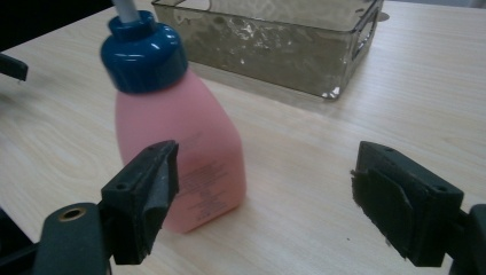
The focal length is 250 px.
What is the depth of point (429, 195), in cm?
6.3
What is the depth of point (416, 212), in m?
0.067
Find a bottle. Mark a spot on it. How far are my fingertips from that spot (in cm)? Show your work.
Where the fingertips would meet: at (262, 151), depth ≈ 11.2 cm
Bottle: at (167, 109), depth ≈ 12.0 cm
Forward = object depth - fingertip depth = 12.0 - 11.2 = 0.8 cm
Right of the fingertips ≈ -4.5 cm
Down from the fingertips ≈ -2.0 cm
Distance = √(forward² + right² + down²) = √(0.8² + (-4.5)² + (-2.0)²) = 5.0 cm
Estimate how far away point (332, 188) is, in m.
0.198
